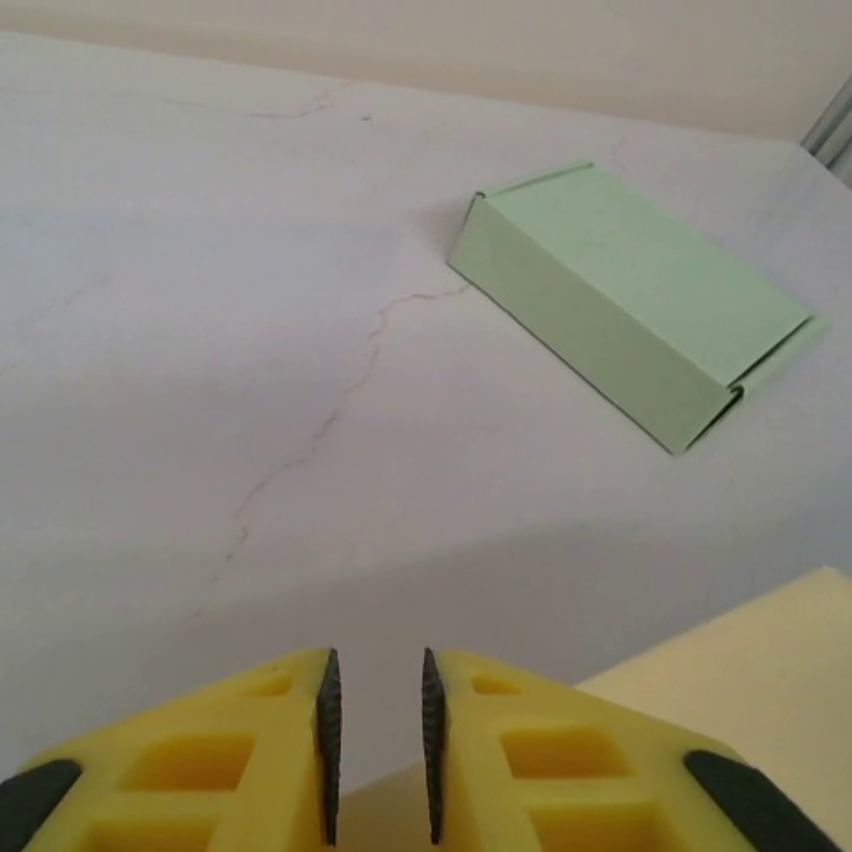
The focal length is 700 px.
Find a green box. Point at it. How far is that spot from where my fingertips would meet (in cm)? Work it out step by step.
Where the fingertips would meet: pixel (381, 684), depth ≈ 9.4 cm
Green box: pixel (662, 320), depth ≈ 30.2 cm
Ahead = object depth − fingertip depth = 30.2 − 9.4 = 20.8 cm
Right of the fingertips ≈ 12.6 cm
Down from the fingertips ≈ -8.0 cm
Straight-line distance = √(ahead² + right² + down²) = √(20.8² + 12.6² + (-8.0)²) = 25.6 cm
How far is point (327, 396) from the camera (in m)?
0.280
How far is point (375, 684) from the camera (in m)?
0.209
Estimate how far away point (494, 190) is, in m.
0.339
